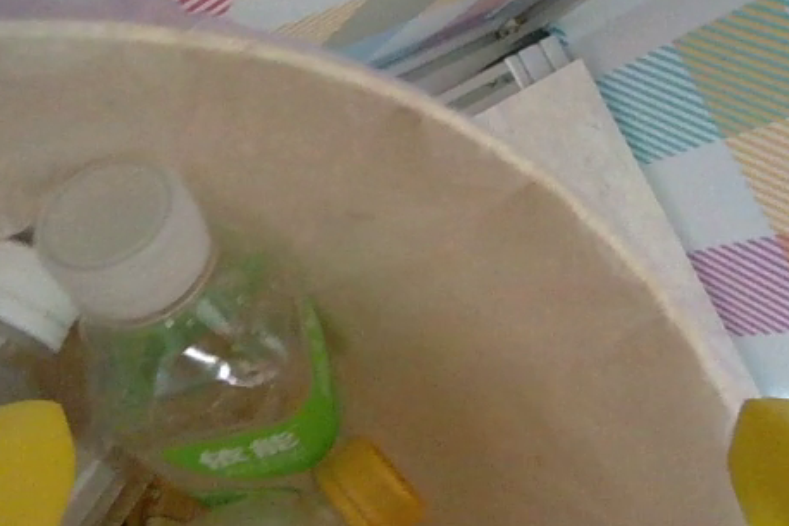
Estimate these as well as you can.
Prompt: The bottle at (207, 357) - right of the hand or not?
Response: No

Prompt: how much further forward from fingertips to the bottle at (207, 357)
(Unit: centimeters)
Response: Approx. 6.4 centimeters.

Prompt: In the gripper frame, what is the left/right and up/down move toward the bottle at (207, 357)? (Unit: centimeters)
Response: 4.7 centimeters to the left, then 4.2 centimeters down.

